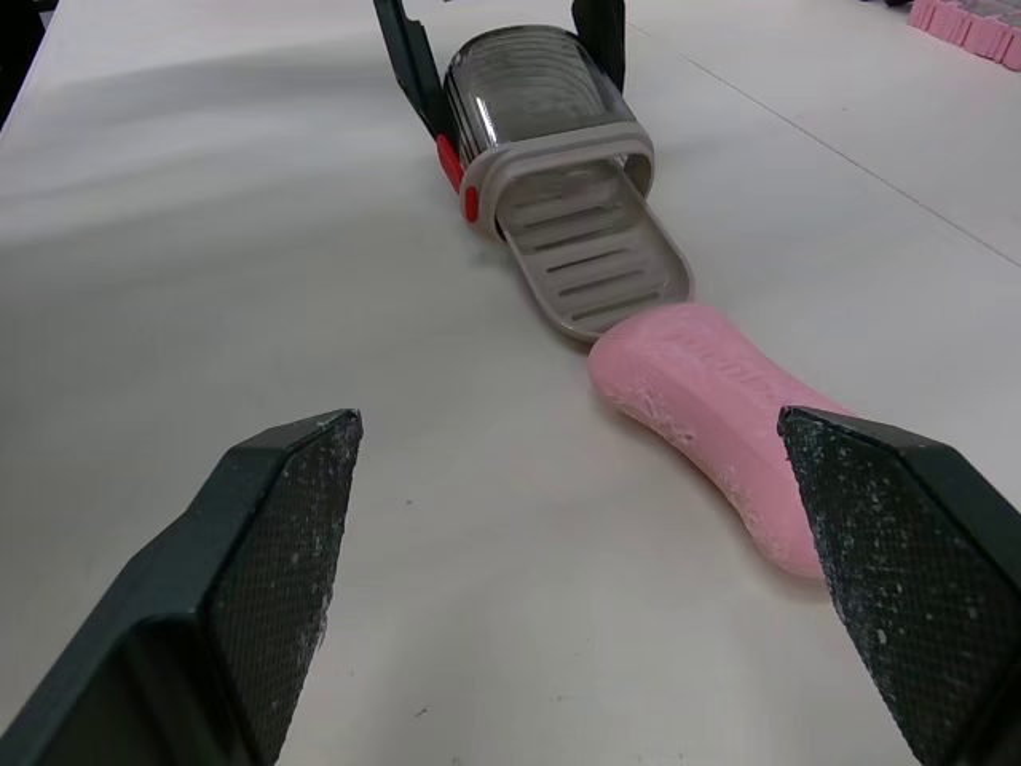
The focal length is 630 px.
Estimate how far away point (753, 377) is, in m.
0.15
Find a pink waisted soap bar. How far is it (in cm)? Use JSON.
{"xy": [675, 366], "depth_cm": 15.7}
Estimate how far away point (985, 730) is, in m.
0.06
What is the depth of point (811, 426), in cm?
9.4
